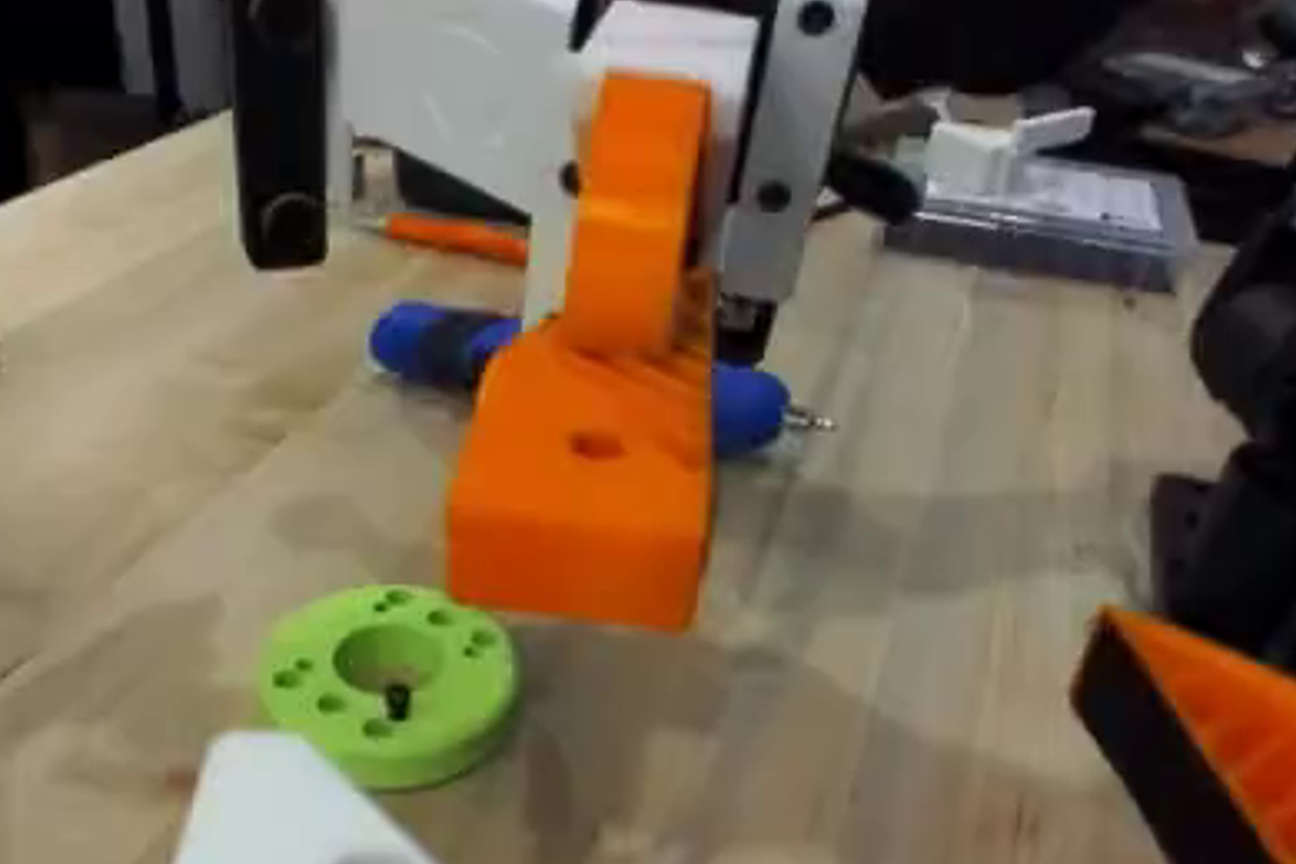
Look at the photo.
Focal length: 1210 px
Tell me if the bright green disc at column 380, row 639 would slide into a 10 centimetres opening without touching the sides. Answer yes or no.
Answer: yes
Using depth, how far is the blue screwdriver at column 430, row 340 from the bright green disc at column 380, row 639?
Answer: 21.8 centimetres
Where along the depth axis is the bright green disc at column 380, row 639, counting from the camera?
Answer: 42.2 centimetres
Depth of the blue screwdriver at column 430, row 340 from the viewer?
Answer: 59.0 centimetres
